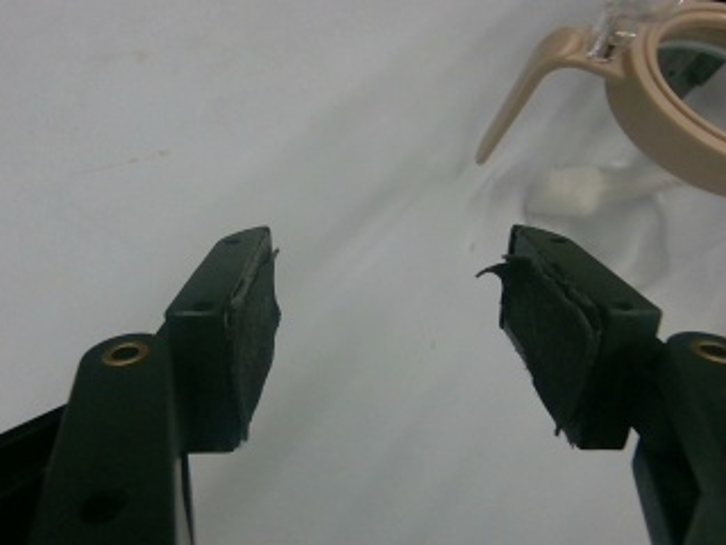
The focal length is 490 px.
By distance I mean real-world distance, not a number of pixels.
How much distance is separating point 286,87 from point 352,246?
0.347 ft

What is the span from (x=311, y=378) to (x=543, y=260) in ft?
0.403

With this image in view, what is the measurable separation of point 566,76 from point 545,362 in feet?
0.891

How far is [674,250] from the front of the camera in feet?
0.823

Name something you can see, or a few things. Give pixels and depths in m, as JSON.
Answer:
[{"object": "jar", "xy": [720, 107], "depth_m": 0.310}]

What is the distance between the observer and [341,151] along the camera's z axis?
25.2cm

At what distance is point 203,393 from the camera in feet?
0.252

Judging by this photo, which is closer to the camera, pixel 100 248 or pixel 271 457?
pixel 271 457

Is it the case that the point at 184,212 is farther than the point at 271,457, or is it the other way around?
the point at 184,212

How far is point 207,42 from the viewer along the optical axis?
27.8 cm

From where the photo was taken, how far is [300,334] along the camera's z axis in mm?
202

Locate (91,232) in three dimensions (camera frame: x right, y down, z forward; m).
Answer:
(-0.118, -0.017, 0.212)

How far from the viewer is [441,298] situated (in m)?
0.220

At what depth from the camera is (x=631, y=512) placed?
18.8 cm

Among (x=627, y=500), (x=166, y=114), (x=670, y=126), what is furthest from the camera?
(x=166, y=114)

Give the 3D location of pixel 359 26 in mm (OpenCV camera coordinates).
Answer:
(-2, -152, 303)

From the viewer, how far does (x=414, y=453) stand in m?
0.186

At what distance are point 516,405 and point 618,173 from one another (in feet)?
0.494
